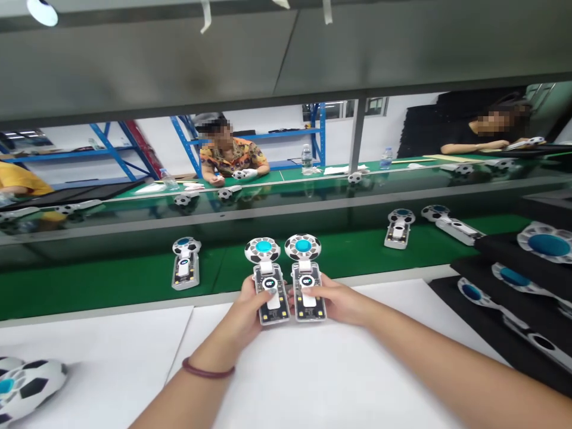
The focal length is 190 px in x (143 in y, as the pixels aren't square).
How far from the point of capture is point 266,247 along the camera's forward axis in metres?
0.329

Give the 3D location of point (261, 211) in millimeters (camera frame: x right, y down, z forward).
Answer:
(-101, -19, 788)

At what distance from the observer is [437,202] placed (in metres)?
0.937

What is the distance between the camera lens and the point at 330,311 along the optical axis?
0.292 m

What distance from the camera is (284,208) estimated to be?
0.815m

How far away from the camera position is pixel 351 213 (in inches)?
45.23

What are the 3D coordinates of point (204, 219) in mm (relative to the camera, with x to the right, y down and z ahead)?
(-299, 22, 692)

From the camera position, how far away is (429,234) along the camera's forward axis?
1.750 feet

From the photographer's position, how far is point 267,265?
0.322 meters

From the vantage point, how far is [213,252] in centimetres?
50.1

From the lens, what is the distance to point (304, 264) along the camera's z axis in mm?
321
